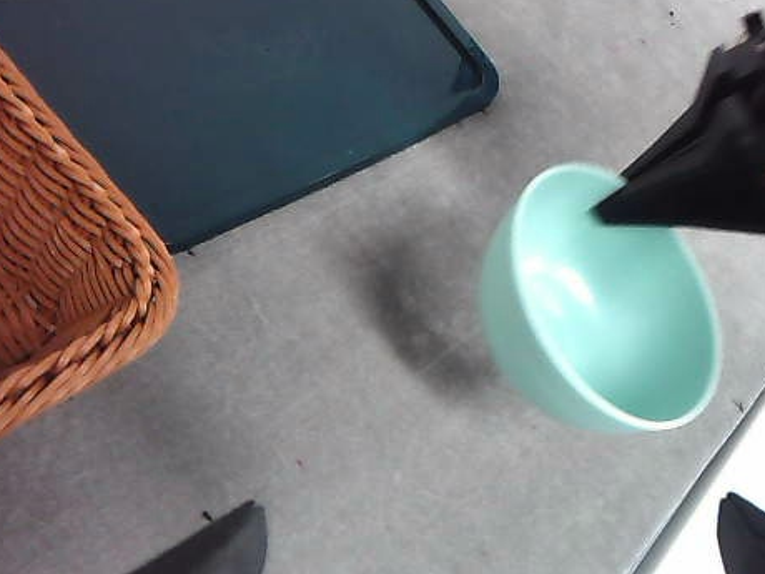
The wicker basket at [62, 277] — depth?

29.2cm.

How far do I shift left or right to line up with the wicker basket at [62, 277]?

16.7cm left.

